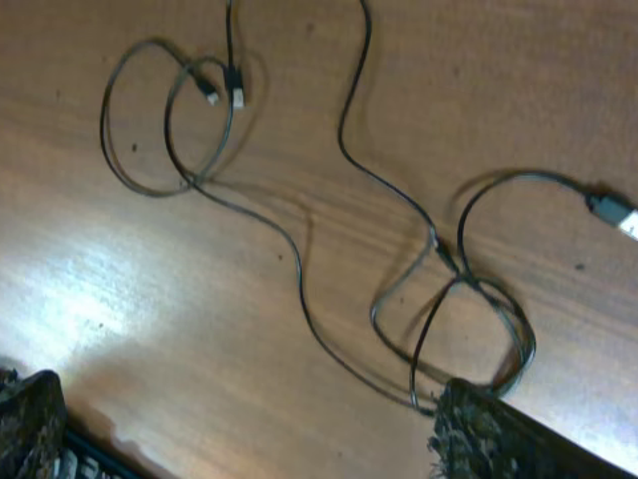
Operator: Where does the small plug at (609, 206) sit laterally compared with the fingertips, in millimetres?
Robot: Right: 212 mm
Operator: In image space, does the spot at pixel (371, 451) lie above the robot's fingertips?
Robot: No
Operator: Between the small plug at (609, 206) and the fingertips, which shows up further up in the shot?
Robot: The small plug at (609, 206)
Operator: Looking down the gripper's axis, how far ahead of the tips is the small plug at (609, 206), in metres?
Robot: 0.172 m
